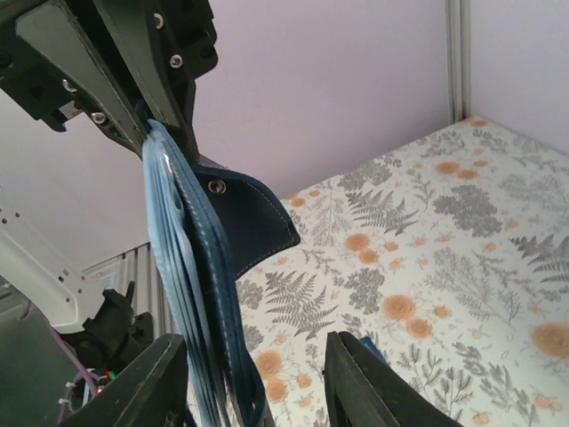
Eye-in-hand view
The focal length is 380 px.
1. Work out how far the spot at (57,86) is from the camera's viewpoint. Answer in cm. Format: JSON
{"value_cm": 17.2}
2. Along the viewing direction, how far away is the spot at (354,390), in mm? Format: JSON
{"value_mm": 73}
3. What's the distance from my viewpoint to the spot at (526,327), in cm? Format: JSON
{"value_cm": 46.7}
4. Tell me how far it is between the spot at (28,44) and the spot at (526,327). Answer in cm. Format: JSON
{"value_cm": 54.1}
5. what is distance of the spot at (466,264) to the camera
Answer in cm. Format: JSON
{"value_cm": 55.8}
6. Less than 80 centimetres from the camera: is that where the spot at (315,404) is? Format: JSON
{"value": true}
